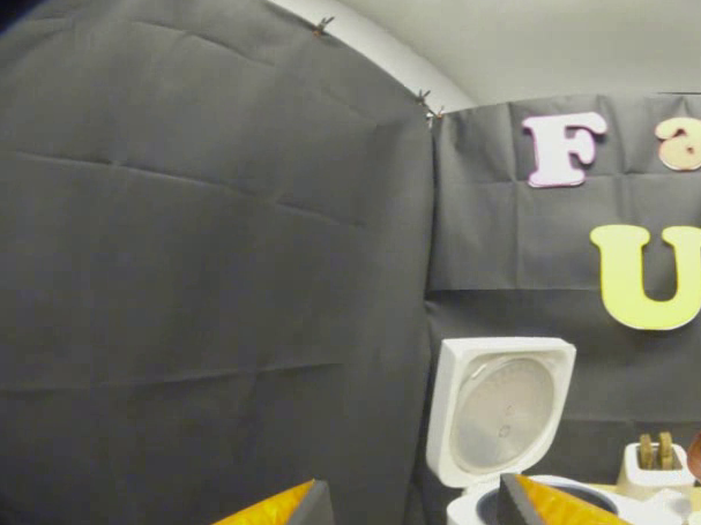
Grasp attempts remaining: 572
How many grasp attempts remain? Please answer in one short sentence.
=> There are 572 grasp attempts remaining.
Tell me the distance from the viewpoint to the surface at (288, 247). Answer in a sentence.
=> That's 80.1 cm.
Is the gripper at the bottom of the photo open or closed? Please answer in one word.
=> Open
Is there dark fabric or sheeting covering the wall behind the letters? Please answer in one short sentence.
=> Yes, dark sheeting covers the wall behind the letters.
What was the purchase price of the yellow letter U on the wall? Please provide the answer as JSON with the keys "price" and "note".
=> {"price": null, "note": "The price cannot be determined from the photo."}
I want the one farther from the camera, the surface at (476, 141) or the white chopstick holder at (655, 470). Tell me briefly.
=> Farther: the surface at (476, 141)
